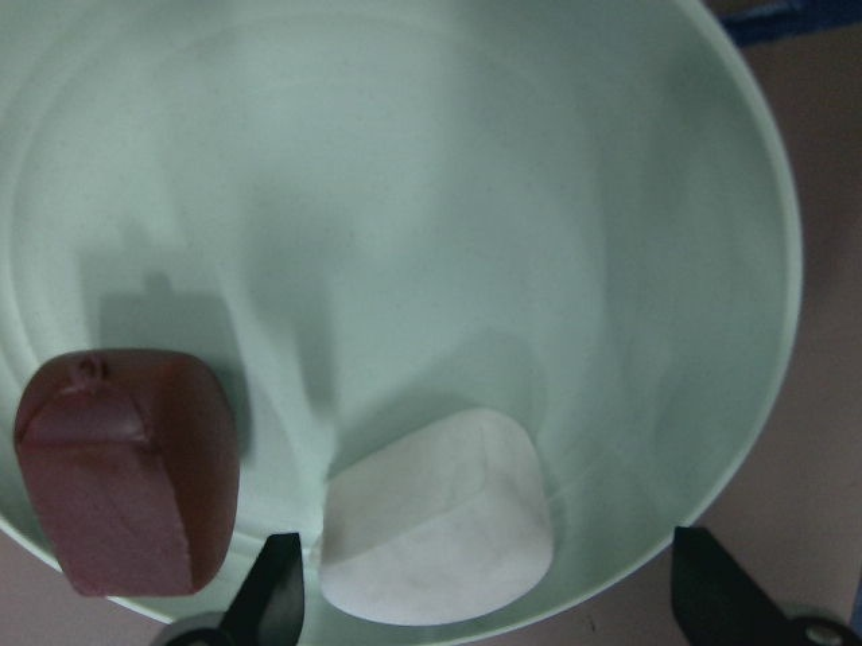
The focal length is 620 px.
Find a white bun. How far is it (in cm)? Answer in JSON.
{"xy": [439, 520], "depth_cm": 14.1}
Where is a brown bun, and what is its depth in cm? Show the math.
Location: (128, 473)
Edge pixels: (22, 473), (239, 473)
Apparent size = 239 - 22 = 217 px
Real size ~ 4.6 cm
Distance from the camera = focal length * real size / apparent size = 620 * 4.6 / 217 = 13.1 cm
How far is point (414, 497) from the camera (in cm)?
14.9
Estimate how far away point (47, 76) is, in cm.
12.1
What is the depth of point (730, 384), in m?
0.149
